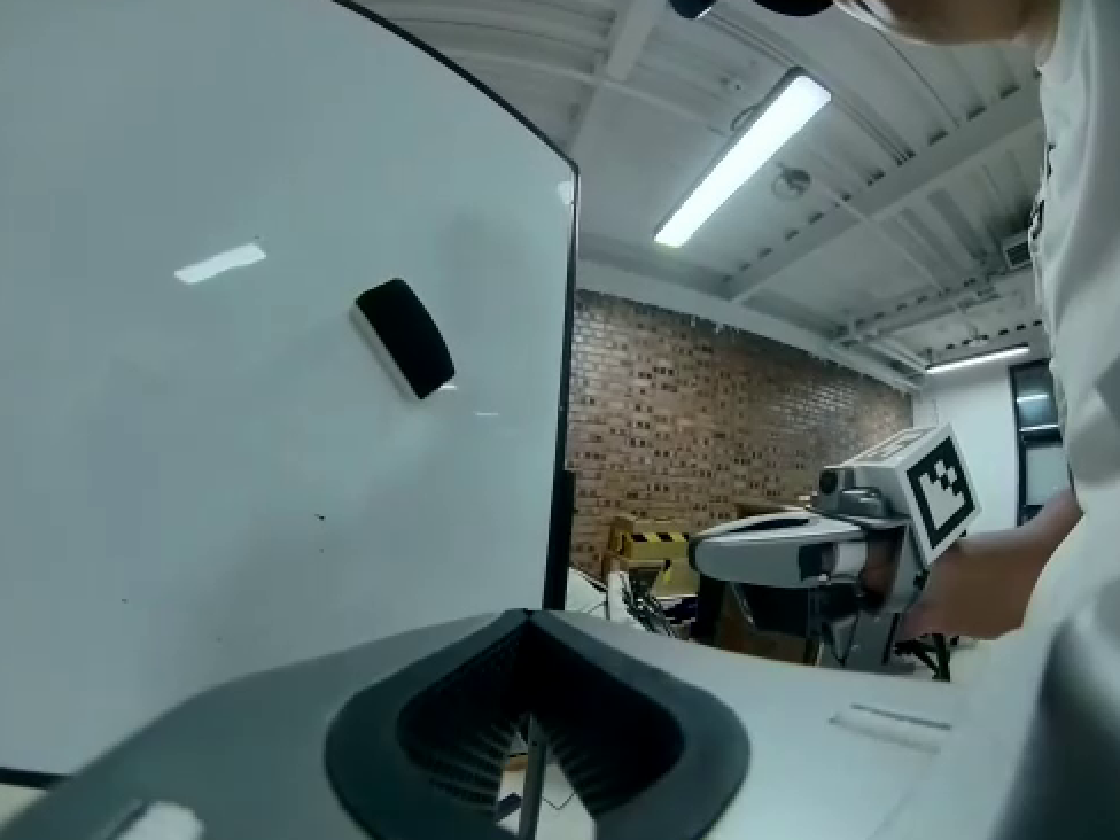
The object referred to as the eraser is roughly 113 mm long.
